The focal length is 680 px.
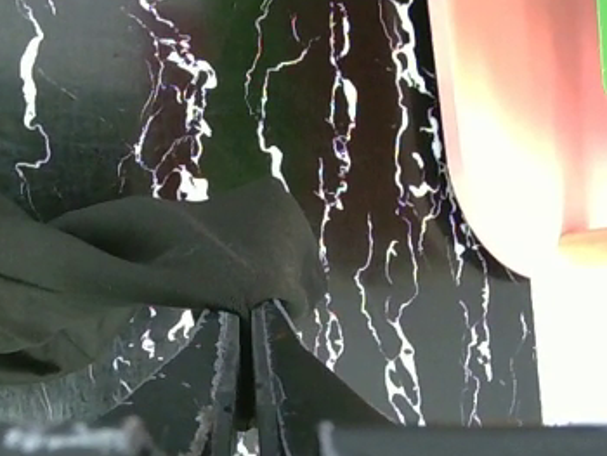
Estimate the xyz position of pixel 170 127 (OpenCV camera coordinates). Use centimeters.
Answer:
(-7.4, -5.6, 37.2)

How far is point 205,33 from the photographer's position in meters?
0.39

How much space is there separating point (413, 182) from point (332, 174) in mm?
65

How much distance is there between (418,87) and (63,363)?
11.65 inches

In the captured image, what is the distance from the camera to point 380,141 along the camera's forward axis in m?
0.45

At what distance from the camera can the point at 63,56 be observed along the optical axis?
0.34 meters

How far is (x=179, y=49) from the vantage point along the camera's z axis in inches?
14.96

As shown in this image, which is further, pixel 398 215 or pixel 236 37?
pixel 398 215

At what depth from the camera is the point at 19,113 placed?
0.33 m

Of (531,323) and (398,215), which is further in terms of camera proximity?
(531,323)

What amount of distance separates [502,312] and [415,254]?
0.09 meters

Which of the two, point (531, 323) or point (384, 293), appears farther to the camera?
point (531, 323)

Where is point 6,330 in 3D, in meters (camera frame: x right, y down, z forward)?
(-0.124, 0.043, 0.274)

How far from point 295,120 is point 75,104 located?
133mm

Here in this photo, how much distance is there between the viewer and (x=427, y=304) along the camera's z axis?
17.84 inches

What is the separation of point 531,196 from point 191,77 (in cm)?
24.4

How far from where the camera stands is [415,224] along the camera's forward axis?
0.46 meters

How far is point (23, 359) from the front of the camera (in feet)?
0.98

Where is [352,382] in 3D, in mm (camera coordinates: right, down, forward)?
(7, 21, 95)

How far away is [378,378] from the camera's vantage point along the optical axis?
42.6 cm

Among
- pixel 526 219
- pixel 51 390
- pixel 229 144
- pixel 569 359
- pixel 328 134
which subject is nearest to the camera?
pixel 51 390

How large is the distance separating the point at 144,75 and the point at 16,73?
0.07 metres

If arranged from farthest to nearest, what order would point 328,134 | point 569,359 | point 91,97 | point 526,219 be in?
point 569,359 > point 526,219 > point 328,134 > point 91,97
